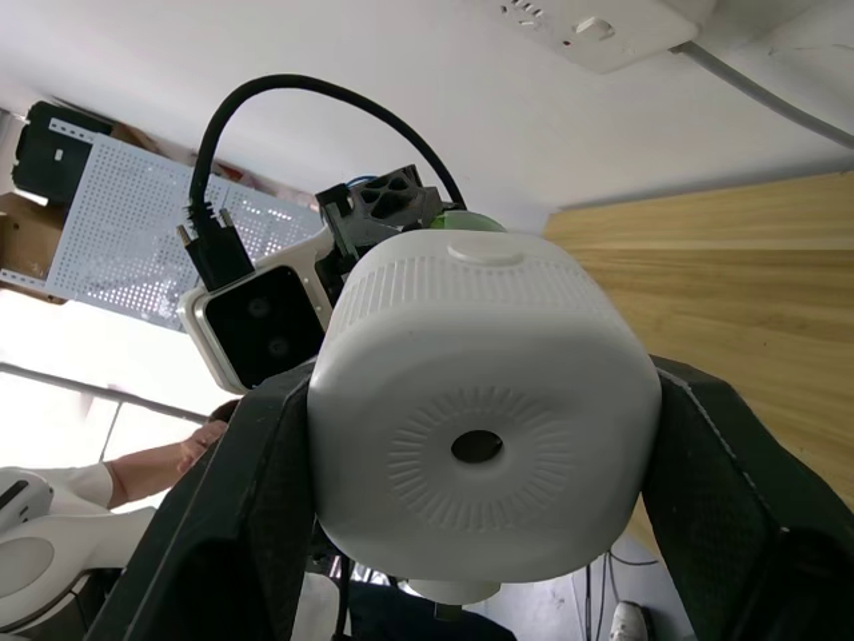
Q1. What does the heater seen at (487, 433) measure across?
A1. 5.5 centimetres

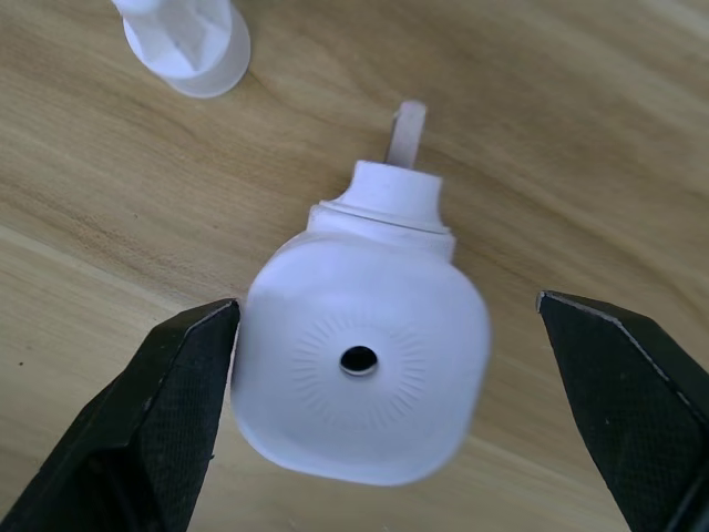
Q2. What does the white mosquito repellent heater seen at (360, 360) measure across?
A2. 4.8 centimetres

